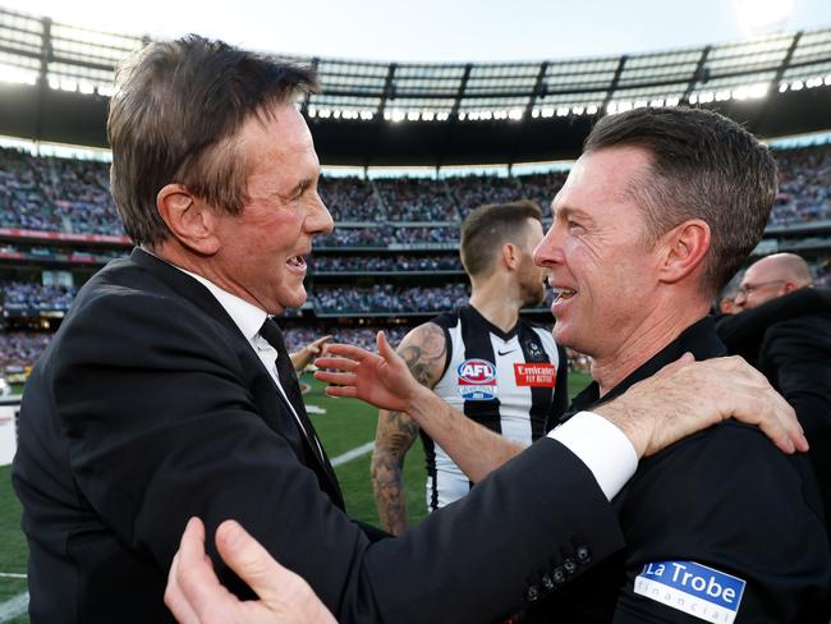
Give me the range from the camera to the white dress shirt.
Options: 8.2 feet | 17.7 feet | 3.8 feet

3.8 feet

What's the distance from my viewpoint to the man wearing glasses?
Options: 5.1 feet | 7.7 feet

7.7 feet

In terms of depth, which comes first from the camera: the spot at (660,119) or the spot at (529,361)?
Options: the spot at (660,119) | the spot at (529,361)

the spot at (660,119)

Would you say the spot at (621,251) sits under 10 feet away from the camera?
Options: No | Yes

Yes

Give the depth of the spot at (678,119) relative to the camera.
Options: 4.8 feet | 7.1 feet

4.8 feet

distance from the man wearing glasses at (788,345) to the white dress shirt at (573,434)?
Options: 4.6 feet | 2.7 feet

4.6 feet

